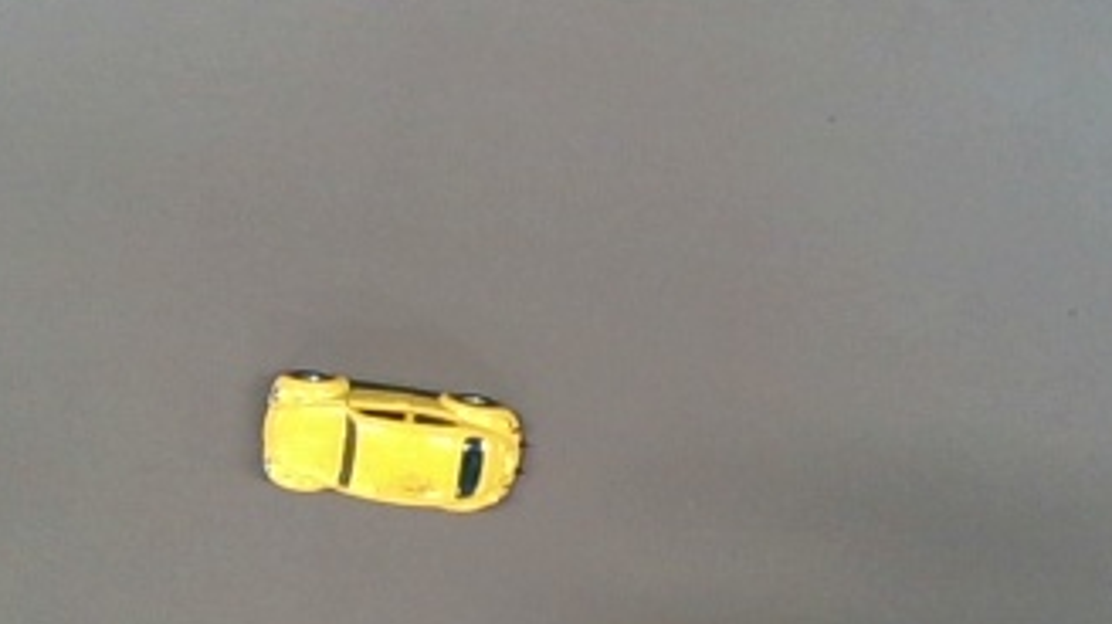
Q1. Actual length of the yellow beetle car, please.
A) 28.2 cm
B) 45.6 cm
C) 10.7 cm
D) 17.4 cm
A1. C

Q2. What depth would a depth sensor at the camera report for the yellow beetle car?
A) 52.7 cm
B) 24.1 cm
C) 11.0 cm
D) 5.0 cm
A2. A

Q3. How wide is the yellow beetle car where the fingers would close on it?
A) 21.5 cm
B) 12.8 cm
C) 4.5 cm
D) 7.6 cm
A3. C

